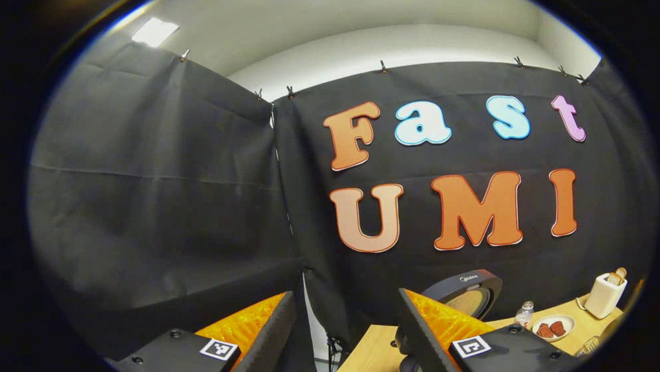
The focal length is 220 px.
Between the point at x=360, y=225 and the point at x=287, y=219, the one that comes first in depth is the point at x=360, y=225.
The camera sees the point at x=441, y=252 at a depth of 68.3 cm.
From where the picture was taken, the point at x=326, y=119 is about 101.2 cm away.
The point at x=388, y=192 appears at a camera distance of 81.4 cm.
From the lens, the point at x=418, y=349 is about 7.2 cm away.
Measured from the camera, the point at x=373, y=281 is 83.5 cm away.
